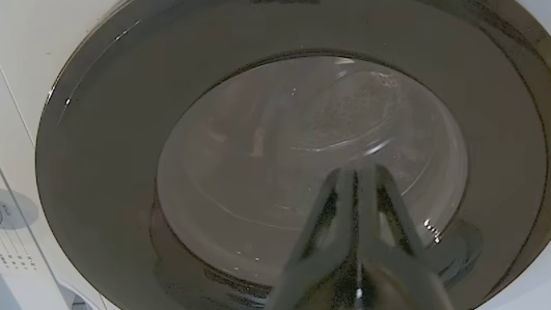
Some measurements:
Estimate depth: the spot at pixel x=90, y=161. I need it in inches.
around 17.6 in

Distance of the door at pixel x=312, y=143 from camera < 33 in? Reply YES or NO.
YES

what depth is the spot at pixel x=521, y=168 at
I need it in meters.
around 0.446 m

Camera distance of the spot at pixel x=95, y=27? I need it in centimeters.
around 37.0 cm

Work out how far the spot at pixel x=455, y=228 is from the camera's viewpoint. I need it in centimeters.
around 51.7 cm

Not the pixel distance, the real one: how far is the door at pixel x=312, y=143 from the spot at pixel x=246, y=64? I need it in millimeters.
around 122 mm

